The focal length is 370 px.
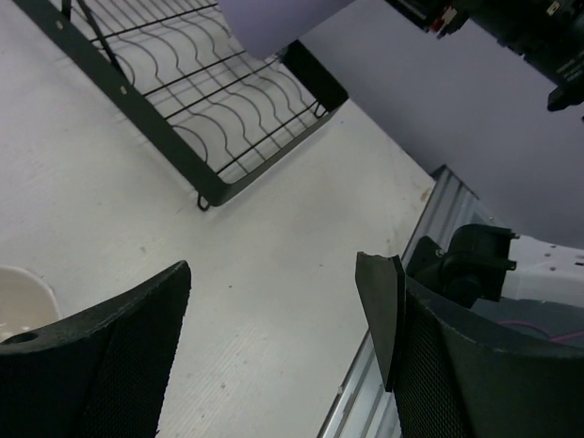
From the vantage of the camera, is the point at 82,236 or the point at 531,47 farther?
the point at 82,236

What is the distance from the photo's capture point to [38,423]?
0.201 feet

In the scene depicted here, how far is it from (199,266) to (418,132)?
50.4 centimetres

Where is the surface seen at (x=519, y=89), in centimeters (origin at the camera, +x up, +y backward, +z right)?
(20.6, -57.1, 36.0)

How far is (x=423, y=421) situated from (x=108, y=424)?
0.074 meters

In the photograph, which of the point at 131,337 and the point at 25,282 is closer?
the point at 131,337

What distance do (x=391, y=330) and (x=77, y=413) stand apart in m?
0.081

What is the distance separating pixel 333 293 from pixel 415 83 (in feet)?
1.362

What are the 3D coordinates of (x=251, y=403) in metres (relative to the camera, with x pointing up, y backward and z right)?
(-0.187, -0.367, -0.041)

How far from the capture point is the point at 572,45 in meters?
0.246

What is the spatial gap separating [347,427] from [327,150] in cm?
38.5

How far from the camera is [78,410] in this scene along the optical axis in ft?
0.233

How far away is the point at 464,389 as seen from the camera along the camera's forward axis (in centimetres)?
7.1

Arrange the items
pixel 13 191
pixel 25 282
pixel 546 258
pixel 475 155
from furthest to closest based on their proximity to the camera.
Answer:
pixel 475 155, pixel 546 258, pixel 13 191, pixel 25 282

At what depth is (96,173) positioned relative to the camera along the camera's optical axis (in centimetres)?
39.6

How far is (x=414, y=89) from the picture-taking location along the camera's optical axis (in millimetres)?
655

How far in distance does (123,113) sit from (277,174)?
20.3cm

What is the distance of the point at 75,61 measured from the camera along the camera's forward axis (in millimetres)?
411

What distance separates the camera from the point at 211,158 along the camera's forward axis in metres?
0.466

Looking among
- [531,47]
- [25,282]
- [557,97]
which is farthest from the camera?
[557,97]

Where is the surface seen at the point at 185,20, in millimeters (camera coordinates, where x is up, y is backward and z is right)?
(296, -549, -159)

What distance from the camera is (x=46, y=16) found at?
390mm

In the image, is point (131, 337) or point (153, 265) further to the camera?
point (153, 265)
